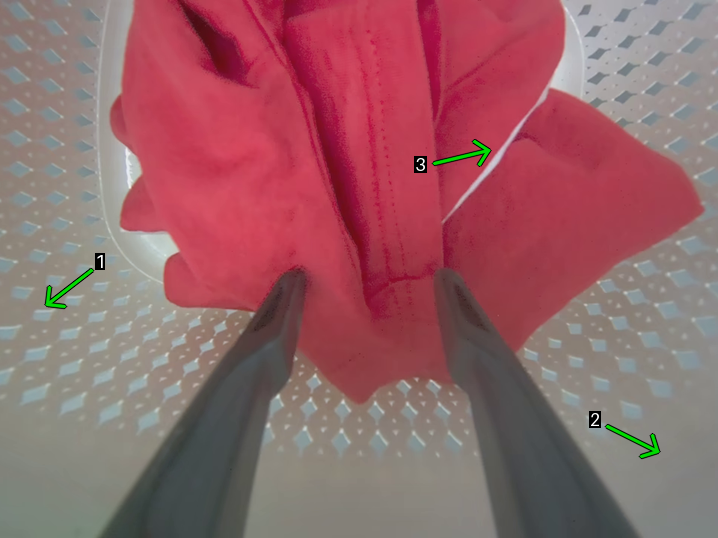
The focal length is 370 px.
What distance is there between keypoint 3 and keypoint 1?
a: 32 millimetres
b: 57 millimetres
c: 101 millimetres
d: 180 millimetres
d: 180 millimetres
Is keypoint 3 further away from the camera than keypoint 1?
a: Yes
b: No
b: No
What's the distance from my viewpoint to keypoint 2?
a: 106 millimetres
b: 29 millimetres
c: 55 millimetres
a: 106 millimetres
